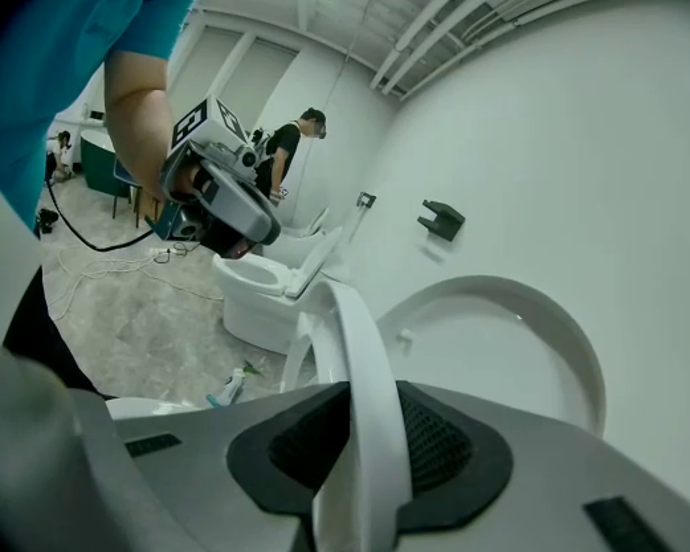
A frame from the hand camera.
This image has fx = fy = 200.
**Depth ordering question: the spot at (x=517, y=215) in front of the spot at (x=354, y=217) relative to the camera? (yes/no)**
yes

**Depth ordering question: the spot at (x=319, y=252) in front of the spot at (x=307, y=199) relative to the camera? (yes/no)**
yes

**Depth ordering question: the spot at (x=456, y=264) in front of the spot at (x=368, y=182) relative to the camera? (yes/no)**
yes

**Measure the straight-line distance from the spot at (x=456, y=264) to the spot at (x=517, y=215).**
Somewhere around 237 mm.

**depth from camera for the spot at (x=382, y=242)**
Somewhere near 1196 mm.

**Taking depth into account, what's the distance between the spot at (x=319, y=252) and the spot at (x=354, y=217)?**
Just about 1092 mm.

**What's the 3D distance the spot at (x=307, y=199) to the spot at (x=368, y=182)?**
My estimate is 899 mm.

